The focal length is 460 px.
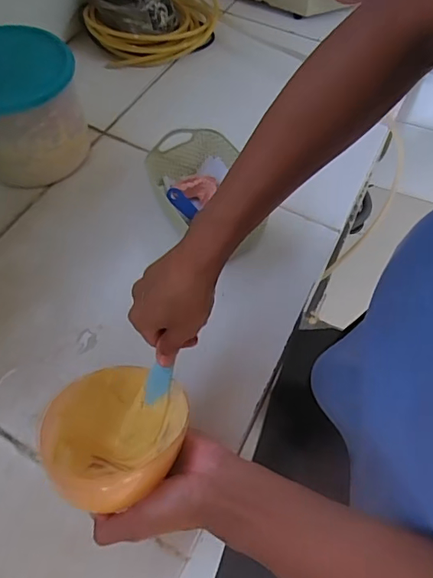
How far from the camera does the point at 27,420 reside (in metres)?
0.521

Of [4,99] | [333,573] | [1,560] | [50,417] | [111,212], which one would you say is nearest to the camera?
[333,573]

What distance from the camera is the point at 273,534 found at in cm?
36.6

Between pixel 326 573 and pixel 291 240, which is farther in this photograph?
pixel 291 240

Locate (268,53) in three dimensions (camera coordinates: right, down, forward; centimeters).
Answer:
(8.9, -40.9, 73.2)

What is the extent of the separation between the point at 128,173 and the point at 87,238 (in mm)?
120

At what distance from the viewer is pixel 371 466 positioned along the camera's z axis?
16.42 inches

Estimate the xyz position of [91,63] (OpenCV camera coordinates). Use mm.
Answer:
(-226, -407, 778)

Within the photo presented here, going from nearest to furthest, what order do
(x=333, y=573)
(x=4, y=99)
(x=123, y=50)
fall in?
(x=333, y=573)
(x=4, y=99)
(x=123, y=50)

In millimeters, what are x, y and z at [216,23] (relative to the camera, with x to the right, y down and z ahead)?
(-1, -486, 768)

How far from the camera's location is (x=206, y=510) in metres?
0.384

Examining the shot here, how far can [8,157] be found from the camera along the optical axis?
58.7 centimetres

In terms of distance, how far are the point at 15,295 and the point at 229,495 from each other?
13.85 inches

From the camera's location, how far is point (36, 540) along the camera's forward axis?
18.46 inches

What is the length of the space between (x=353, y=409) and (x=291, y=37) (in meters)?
0.704

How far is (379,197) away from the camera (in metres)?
1.516

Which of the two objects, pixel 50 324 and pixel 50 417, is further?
pixel 50 324

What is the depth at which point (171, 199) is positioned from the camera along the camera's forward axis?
0.581 meters

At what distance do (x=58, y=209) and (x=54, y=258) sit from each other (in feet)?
0.248

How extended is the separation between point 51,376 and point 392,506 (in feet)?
1.192

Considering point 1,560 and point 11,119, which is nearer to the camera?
point 1,560

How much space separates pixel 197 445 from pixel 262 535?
3.23 inches

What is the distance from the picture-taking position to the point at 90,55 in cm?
76.7
